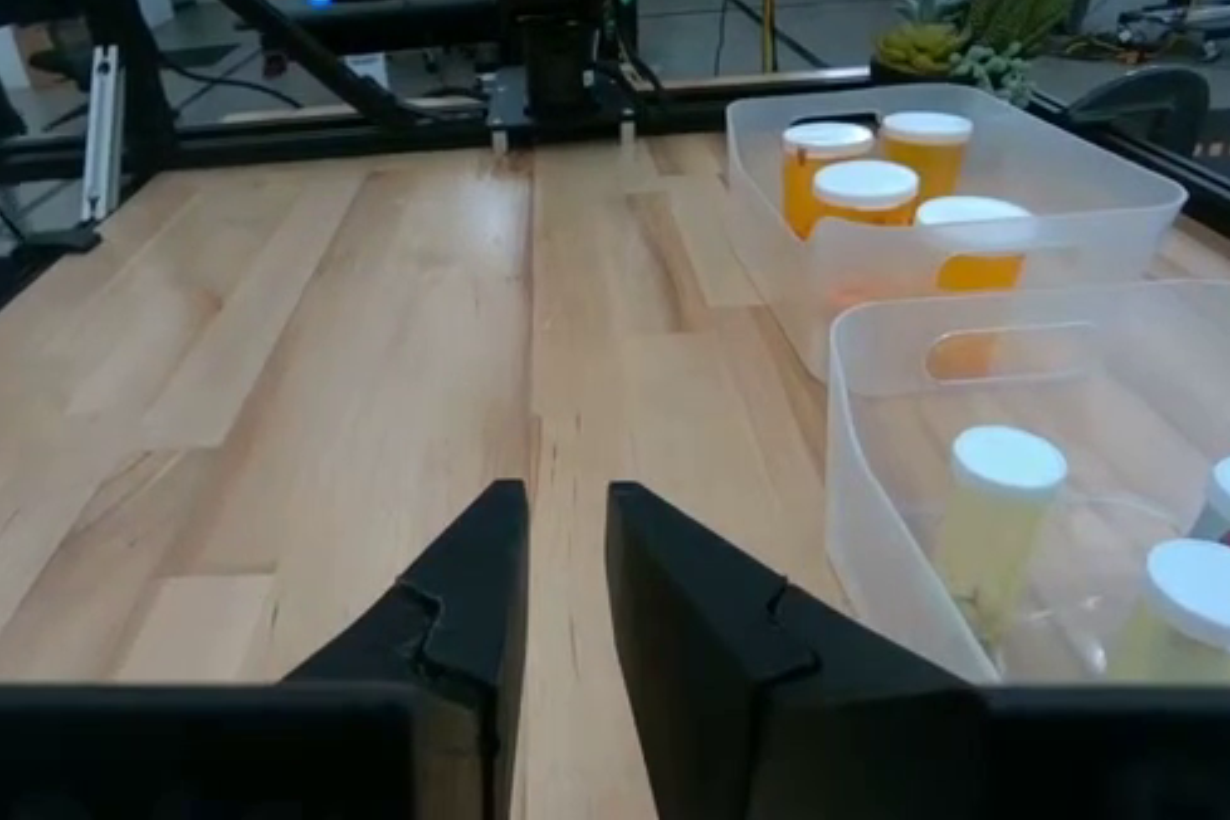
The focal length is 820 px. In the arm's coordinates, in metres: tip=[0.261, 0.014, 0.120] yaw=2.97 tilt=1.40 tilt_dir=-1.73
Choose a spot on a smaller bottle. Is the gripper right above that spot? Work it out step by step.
Smaller bottle: pixel (1216, 617)
Going straight down, the gripper lands: below the picture
Gap right in the picture ≈ 0.132 m
Gap up in the picture ≈ 0.034 m
Picture right, in the arm's axes = (cos(yaw), sin(yaw)) = (cos(2.97), sin(2.97)) = (-0.985, 0.171)
Picture up, in the arm's axes = (-sin(yaw), cos(yaw)) = (-0.171, -0.985)
Move = gap right * picture right + gap up * picture up = 0.132 * (-0.985, 0.171) + 0.034 * (-0.171, -0.985) = (-0.136, -0.011) m
Goal = tip + move = (0.261, 0.014) + (-0.136, -0.011) = (0.125, 0.003) m
Length of the move = sqrt((-0.136)^2 + (-0.011)^2) = 0.136 m
Lined up (within 0.02 m)? 0.136 >= 0.02, so no
